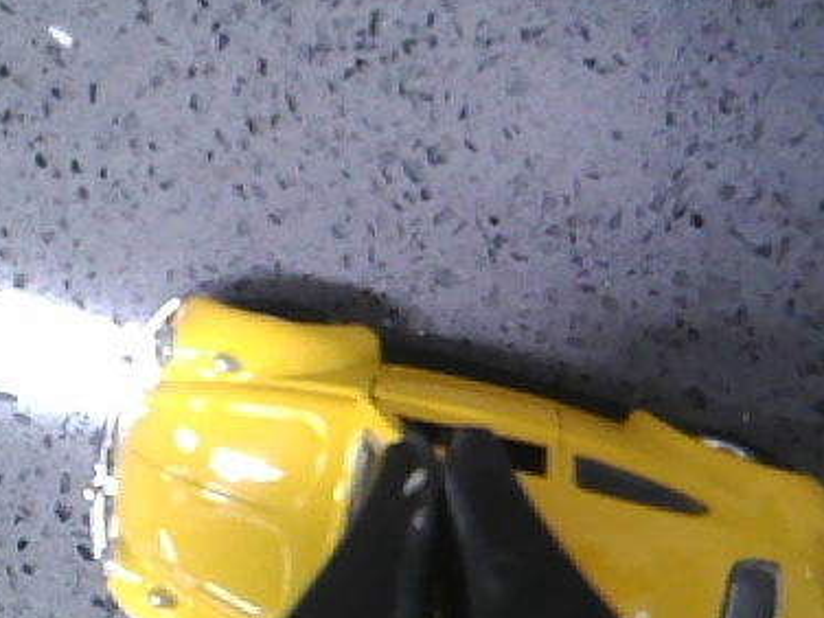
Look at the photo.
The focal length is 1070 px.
> fingertips—the yellow beetle at (229,485) distance, in meters? Roughly is fine.
roughly 0.04 m
